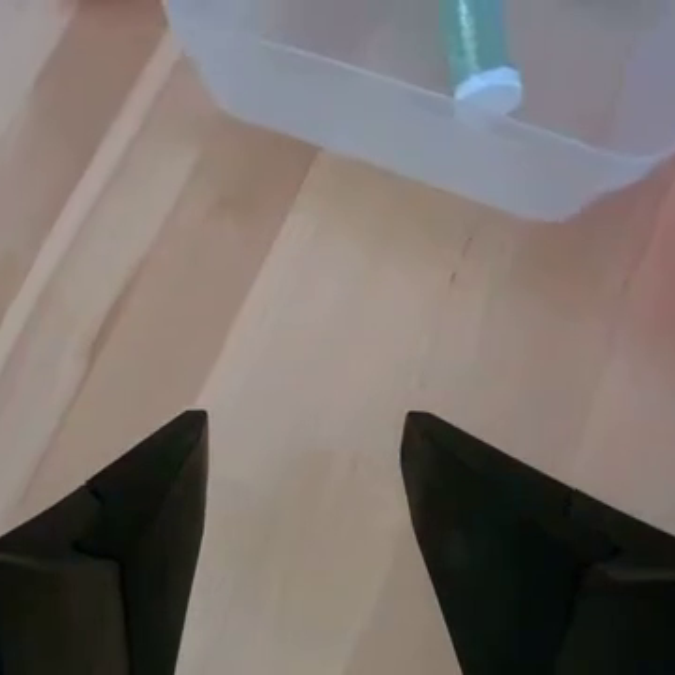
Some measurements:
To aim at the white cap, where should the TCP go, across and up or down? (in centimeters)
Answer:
right by 8.6 centimeters, up by 6.8 centimeters
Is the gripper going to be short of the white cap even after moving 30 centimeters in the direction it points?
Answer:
no
